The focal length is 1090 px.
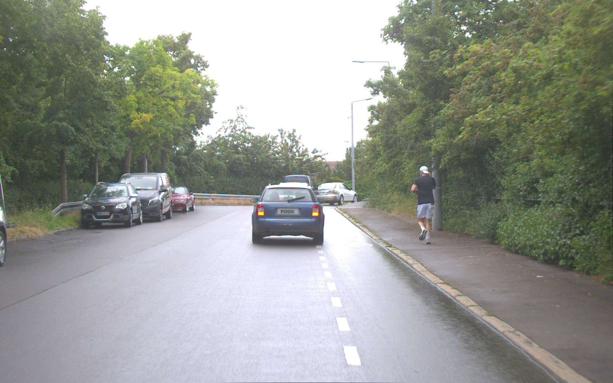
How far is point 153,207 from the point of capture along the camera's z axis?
41.3m

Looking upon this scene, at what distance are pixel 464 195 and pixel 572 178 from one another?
14.7m

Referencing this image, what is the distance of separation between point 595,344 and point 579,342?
0.83 feet

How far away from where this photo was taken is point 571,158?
17.0 metres

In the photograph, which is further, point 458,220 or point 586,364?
point 458,220

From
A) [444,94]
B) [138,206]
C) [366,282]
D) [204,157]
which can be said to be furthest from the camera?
[204,157]

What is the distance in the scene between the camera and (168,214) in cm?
4160

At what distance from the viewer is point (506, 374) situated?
858 centimetres

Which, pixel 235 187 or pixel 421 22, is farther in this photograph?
pixel 235 187

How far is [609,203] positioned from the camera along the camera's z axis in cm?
1602

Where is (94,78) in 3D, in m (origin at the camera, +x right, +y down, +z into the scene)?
(-7.23, -3.73, 37.77)

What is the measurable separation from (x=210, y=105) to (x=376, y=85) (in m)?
22.5

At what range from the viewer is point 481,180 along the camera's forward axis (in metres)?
27.4

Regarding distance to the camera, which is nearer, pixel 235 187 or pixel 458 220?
pixel 458 220

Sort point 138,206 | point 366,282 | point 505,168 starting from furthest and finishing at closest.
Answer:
point 138,206 > point 505,168 > point 366,282

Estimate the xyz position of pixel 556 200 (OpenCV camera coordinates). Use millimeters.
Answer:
(4508, 230, 19596)

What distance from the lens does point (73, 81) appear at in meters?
36.6

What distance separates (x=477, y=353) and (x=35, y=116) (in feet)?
79.9

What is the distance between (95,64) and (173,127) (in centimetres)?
1797

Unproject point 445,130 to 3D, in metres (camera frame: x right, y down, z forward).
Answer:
(3.79, -1.53, 29.48)

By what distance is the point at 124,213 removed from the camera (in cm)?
3607

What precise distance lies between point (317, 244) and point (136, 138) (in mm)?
25043

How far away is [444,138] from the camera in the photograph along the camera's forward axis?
29.8 meters
